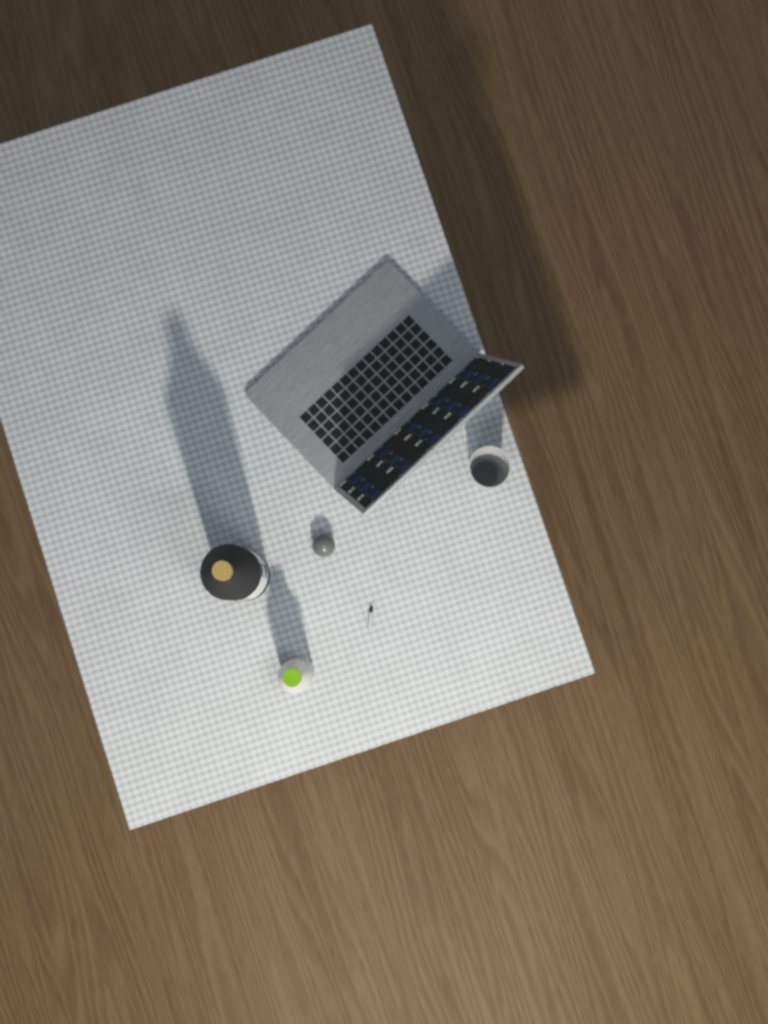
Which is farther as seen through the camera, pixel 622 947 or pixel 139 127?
pixel 622 947

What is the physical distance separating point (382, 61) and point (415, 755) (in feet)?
4.829

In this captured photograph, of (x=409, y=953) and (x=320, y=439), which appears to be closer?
(x=320, y=439)

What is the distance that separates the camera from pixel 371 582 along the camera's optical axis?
7.244 ft

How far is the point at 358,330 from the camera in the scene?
222.9 cm

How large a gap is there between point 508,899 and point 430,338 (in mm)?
1326

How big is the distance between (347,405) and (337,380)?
0.156 feet

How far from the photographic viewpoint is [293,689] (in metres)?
2.074

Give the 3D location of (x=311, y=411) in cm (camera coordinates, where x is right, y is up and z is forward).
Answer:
(-12.6, 17.5, 221.7)

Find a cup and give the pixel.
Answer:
[489, 467]

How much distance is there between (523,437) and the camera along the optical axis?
2.905 m

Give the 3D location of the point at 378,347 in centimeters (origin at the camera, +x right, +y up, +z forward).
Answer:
(-1.0, 28.8, 222.6)

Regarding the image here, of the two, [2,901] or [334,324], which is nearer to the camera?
[334,324]

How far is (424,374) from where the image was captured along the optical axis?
2222 mm

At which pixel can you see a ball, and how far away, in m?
[323, 545], 2.173 m

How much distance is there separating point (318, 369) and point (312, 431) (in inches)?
4.32

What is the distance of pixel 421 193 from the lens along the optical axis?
2.259 metres

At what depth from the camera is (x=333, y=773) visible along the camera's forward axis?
9.345 ft

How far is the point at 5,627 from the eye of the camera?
2873 mm
